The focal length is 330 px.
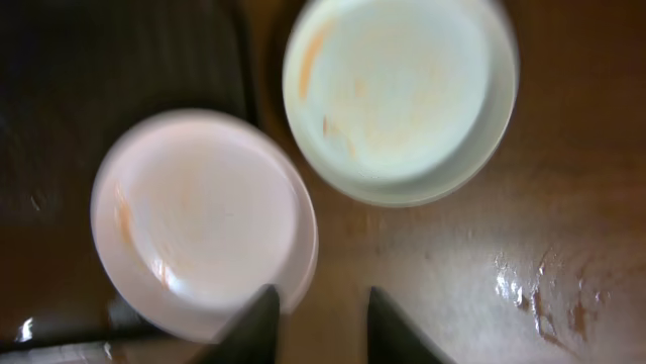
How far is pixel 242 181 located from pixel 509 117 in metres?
0.233

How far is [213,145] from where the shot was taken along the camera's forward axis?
0.283 m

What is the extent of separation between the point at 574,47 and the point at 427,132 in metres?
0.152

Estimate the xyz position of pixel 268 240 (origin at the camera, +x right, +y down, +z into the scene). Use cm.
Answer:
(-4.6, 5.4, 29.7)

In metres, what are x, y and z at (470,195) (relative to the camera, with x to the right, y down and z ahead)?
(0.139, 0.014, 0.300)

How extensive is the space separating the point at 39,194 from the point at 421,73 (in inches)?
13.81

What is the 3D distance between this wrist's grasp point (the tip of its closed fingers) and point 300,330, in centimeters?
24.1

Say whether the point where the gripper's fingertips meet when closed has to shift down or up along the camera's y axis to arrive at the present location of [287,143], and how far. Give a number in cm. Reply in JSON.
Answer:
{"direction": "up", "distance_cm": 6.8}

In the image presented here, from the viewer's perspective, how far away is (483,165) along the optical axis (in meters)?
0.297

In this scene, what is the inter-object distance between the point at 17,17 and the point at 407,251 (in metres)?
0.388

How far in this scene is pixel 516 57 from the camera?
11.30 inches

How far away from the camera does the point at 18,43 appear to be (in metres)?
0.271

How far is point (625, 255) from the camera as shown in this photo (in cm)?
31.2

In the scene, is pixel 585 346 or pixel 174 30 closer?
pixel 174 30

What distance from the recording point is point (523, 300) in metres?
0.314

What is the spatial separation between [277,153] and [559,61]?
0.264 meters

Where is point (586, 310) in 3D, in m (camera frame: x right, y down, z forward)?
(0.261, 0.127, 0.317)

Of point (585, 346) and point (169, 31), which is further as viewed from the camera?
point (585, 346)

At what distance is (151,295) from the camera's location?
0.293 metres

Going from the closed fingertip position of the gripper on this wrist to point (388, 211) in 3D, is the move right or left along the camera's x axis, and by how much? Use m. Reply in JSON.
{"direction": "right", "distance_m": 0.062}

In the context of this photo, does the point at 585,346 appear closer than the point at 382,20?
No

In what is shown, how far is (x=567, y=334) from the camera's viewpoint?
0.319 m

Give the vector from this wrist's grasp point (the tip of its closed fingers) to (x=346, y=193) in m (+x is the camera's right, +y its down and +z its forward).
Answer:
(0.023, -0.024, 0.186)

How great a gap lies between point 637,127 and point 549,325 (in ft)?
0.662

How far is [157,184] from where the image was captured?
28.6cm
